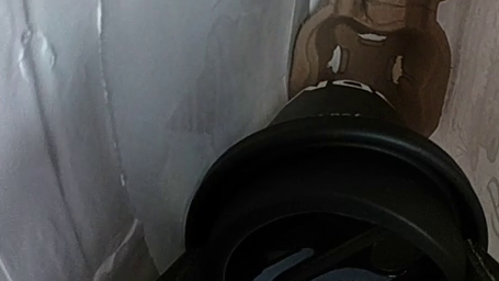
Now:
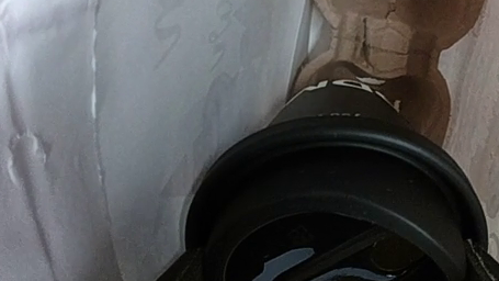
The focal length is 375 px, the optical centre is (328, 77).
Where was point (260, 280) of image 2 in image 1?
moved
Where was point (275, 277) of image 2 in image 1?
moved
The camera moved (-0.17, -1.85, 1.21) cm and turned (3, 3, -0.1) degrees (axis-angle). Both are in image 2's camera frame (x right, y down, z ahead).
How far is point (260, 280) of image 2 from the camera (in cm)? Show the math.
Same point in image 1: it moved, so can't triangulate
Depth by eye ≈ 8.5 cm
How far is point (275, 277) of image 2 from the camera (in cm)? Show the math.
Same point in image 1: it moved, so can't triangulate
Depth by eye ≈ 8.5 cm
